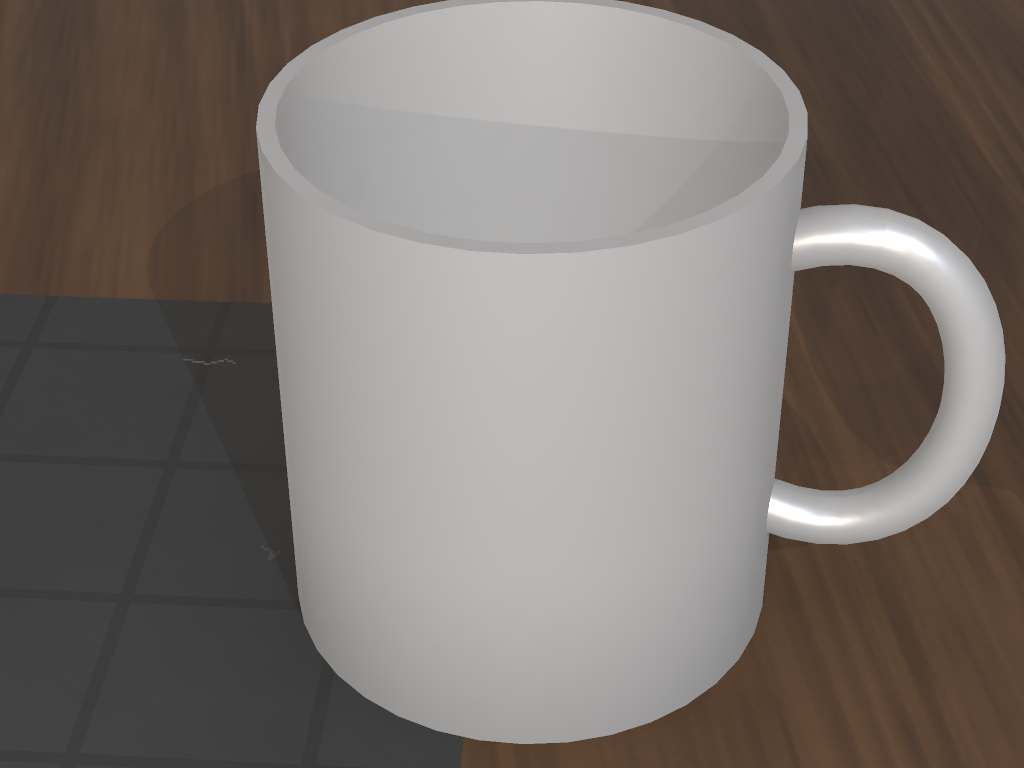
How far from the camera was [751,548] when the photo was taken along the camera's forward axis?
0.34 metres

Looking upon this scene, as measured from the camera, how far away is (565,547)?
310 millimetres

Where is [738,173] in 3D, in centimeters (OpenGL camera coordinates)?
(4.0, 3.7, -34.3)

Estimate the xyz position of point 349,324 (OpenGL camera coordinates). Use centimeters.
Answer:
(-2.5, 0.9, -29.7)

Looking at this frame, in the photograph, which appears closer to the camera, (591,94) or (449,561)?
(449,561)

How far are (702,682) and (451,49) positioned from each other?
123 mm

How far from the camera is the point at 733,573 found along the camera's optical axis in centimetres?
33.6

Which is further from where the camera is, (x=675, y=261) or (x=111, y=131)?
(x=111, y=131)

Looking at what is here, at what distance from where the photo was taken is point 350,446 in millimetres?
312

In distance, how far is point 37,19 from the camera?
0.58 m

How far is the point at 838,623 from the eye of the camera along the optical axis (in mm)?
361

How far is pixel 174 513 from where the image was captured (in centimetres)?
38.7

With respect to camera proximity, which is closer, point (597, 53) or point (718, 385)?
point (718, 385)

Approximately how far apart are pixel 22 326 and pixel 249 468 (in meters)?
0.08

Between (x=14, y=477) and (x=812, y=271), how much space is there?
19.1 cm

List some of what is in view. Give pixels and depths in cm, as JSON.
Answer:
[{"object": "mug", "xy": [563, 390], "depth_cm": 29.2}]

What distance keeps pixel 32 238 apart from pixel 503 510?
213 mm

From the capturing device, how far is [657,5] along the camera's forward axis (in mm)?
583
